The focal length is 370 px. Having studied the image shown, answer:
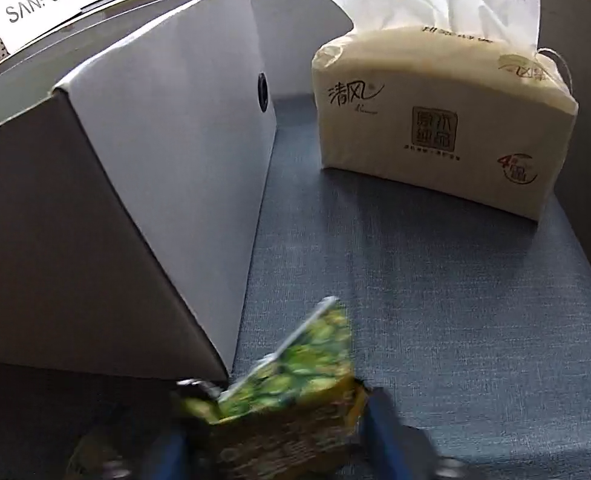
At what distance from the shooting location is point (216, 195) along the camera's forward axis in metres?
0.136

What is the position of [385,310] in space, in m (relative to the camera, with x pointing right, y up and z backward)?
(0.038, -0.029, -0.152)

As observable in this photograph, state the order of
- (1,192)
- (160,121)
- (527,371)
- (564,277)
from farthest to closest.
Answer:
(564,277)
(527,371)
(160,121)
(1,192)

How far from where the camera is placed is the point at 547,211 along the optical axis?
18.5 centimetres

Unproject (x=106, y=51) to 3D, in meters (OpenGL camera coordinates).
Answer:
(-0.040, 0.044, -0.067)

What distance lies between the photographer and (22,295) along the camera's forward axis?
0.099 m

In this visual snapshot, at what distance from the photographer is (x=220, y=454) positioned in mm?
86

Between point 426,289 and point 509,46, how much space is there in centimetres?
13.5

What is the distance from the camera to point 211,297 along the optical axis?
0.124m

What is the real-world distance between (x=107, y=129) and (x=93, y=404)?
4.96 inches

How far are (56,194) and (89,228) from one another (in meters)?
0.012

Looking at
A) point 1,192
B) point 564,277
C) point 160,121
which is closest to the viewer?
point 1,192

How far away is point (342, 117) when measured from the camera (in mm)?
197

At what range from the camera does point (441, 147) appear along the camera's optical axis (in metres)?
0.179

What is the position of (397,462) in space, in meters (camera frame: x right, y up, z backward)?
(0.025, -0.051, -0.073)

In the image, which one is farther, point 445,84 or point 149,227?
point 445,84

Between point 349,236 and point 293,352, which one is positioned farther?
point 349,236

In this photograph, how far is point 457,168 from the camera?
18.2 cm

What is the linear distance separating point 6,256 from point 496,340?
179 millimetres

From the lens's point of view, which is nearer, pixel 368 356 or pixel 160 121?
pixel 160 121

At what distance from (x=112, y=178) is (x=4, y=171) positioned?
0.092 feet

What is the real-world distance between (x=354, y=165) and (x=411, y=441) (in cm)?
16.6

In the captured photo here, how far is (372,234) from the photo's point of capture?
18.4 centimetres
